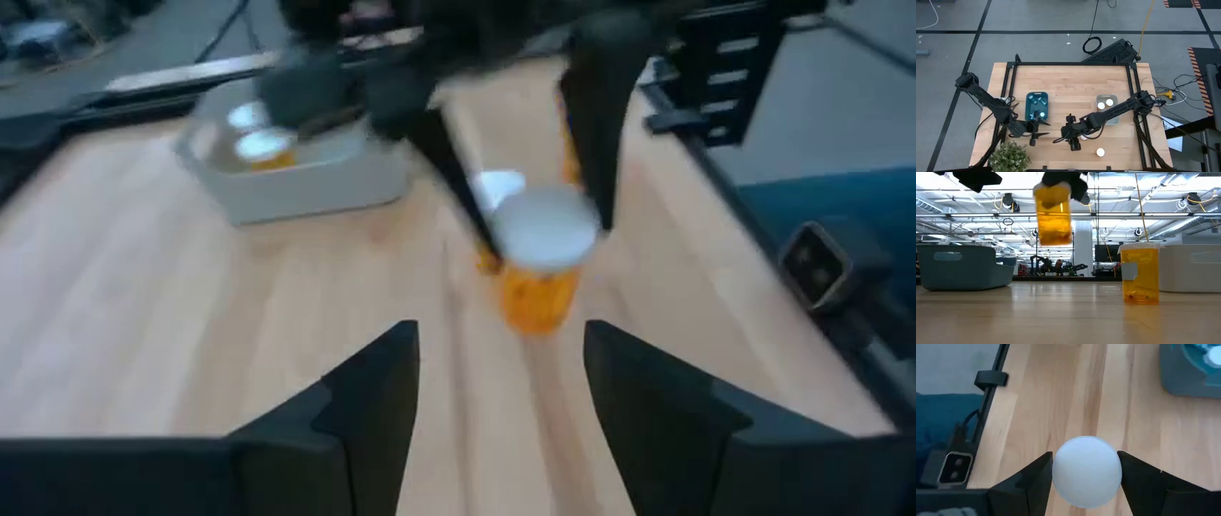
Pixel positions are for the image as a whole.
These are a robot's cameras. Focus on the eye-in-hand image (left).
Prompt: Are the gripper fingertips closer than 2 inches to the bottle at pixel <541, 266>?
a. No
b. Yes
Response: a. No

